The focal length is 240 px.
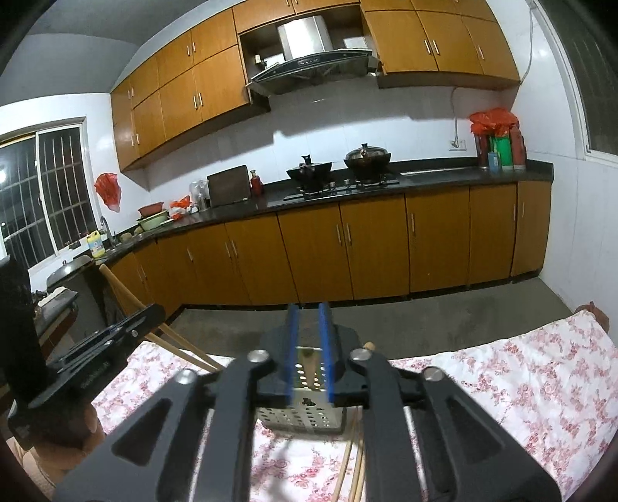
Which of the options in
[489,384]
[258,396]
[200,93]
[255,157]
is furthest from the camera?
[255,157]

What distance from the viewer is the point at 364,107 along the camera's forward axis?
1540mm

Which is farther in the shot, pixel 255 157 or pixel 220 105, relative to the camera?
pixel 255 157

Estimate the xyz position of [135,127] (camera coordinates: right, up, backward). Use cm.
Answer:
(-161.1, 117.0, -156.0)

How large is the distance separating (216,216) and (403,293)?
140.5 centimetres

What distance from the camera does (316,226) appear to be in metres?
1.398

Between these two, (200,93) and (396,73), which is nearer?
(396,73)

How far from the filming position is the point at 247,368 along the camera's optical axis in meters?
0.070

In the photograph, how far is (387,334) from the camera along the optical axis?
4.120 feet

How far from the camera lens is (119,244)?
1.681 metres

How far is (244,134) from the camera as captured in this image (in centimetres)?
181.4

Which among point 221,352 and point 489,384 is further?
point 221,352

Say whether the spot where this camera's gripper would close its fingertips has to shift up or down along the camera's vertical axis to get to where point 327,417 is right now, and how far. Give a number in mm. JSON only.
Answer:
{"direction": "down", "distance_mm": 178}

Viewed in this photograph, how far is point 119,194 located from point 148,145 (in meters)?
0.640

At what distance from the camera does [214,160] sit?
195.1cm

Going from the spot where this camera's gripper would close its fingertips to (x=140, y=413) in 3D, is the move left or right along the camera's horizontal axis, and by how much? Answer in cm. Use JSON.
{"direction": "left", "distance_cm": 5.0}

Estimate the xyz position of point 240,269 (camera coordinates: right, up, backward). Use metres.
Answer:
(-0.473, -0.127, -1.639)

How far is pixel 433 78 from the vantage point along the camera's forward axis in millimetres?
1161

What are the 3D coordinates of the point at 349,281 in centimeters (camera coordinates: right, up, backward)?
(27.3, -19.2, -150.7)

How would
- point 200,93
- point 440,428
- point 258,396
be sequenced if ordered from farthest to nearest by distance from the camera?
1. point 200,93
2. point 258,396
3. point 440,428

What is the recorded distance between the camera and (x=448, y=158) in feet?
5.009

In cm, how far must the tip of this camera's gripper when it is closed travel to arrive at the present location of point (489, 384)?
37.8

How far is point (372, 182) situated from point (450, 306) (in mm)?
951

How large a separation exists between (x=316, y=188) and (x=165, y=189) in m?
1.749

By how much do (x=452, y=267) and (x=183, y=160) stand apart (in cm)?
249.6

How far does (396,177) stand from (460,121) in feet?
2.713

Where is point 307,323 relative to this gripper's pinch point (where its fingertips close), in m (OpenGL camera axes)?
(-0.002, -0.439, -1.391)
